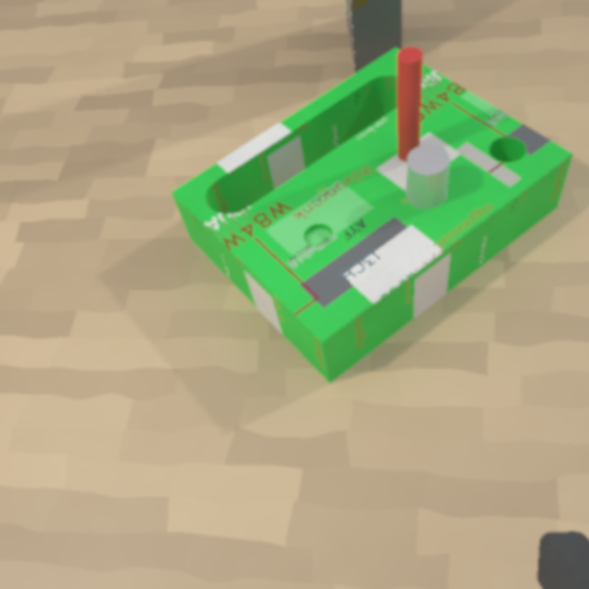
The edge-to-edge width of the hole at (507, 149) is 1.4 centimetres.
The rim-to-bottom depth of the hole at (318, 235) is 0.3 centimetres.
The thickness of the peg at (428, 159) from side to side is 1.5 centimetres.
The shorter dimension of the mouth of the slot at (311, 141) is 2.1 centimetres.
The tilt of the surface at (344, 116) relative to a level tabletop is 90°.
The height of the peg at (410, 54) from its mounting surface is 4.3 centimetres.
